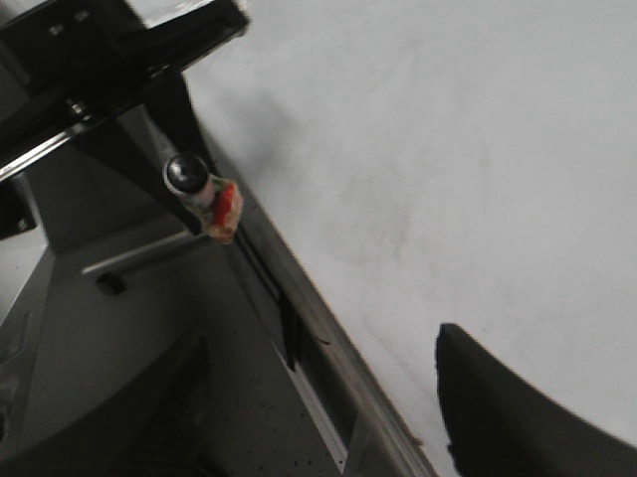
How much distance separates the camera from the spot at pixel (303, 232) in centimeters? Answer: 32.5 cm.
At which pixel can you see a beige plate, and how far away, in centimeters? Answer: Beige plate not visible.
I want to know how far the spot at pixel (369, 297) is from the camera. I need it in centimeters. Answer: 28.4 cm.
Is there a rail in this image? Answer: Yep.
